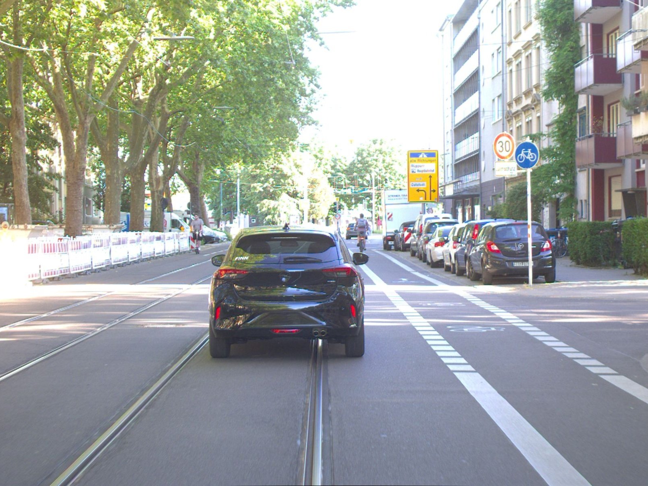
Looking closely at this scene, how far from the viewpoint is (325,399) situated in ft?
39.1

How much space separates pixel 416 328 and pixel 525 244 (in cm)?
1335

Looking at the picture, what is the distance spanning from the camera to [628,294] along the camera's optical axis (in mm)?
26063

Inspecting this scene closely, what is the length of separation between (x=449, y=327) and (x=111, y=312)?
627 centimetres

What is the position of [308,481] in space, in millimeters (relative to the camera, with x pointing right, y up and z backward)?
(-94, -1384, -8120)

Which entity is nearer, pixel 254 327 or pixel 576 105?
pixel 254 327

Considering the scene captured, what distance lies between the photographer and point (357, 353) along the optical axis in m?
14.8

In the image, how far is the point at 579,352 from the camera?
631 inches

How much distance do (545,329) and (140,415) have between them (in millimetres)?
9253

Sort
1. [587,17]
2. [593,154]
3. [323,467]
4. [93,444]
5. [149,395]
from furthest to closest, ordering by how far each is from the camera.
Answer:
[587,17], [593,154], [149,395], [93,444], [323,467]

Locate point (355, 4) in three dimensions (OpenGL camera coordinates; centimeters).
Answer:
(168, 1253, -7331)

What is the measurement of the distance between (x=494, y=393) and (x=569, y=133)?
151 ft

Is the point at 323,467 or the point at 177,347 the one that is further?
the point at 177,347

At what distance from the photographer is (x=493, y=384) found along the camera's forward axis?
42.4 ft

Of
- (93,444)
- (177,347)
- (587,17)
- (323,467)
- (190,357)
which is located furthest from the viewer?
(587,17)

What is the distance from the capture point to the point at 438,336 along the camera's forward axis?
17.8 metres

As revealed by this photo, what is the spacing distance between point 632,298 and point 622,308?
2.41m

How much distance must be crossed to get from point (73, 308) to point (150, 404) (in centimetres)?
1305

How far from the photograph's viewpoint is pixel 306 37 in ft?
228

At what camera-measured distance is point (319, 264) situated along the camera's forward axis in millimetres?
14407

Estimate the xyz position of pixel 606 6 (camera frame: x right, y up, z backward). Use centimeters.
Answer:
(1016, 847, -4986)

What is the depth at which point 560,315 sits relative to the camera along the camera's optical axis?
21280 millimetres

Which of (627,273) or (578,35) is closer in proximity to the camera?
(627,273)
